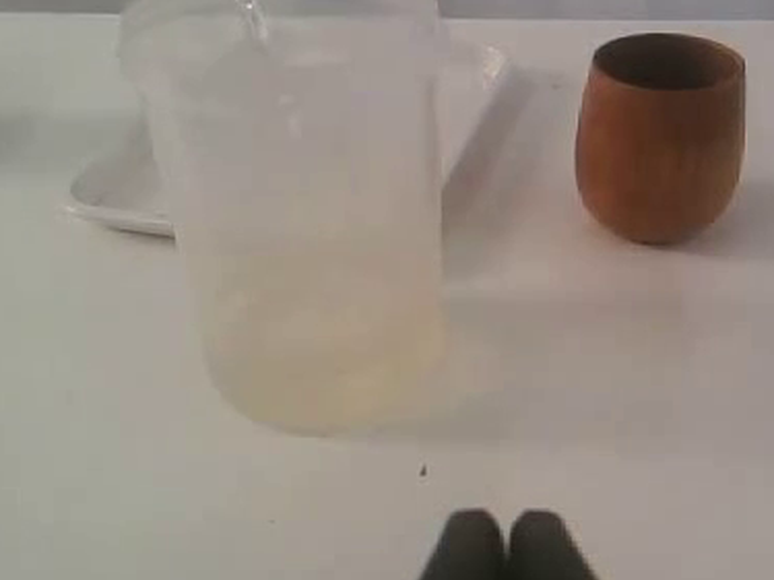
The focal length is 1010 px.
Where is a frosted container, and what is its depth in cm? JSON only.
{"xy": [292, 120], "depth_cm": 28.5}
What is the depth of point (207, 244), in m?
0.320
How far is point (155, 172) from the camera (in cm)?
53.3
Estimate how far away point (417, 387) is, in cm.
39.0
